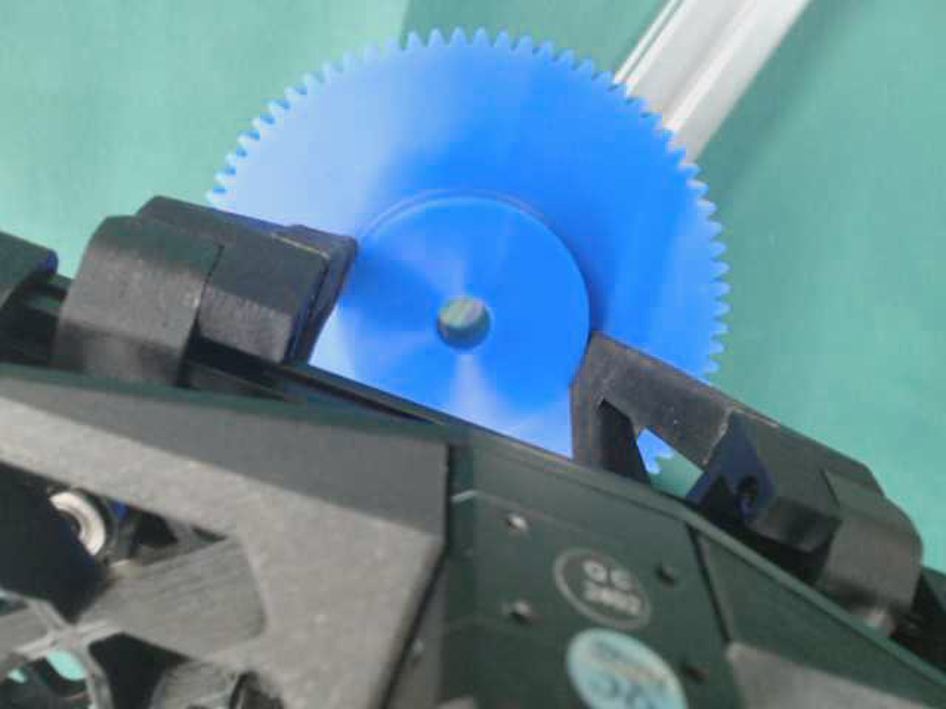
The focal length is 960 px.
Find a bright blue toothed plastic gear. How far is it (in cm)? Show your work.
Position in the image: (494, 173)
Edge pixels: (368, 50), (572, 375)
Size in pixels = √((572 - 368)² + (375 - 50)²) = 384 px
Actual size ≈ 6.9 cm
Distance = focal length × actual size / size in pixels = 960 × 6.9 / 384 = 17.2 cm
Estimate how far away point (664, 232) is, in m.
0.178
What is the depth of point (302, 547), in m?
0.090
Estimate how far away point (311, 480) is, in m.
0.094
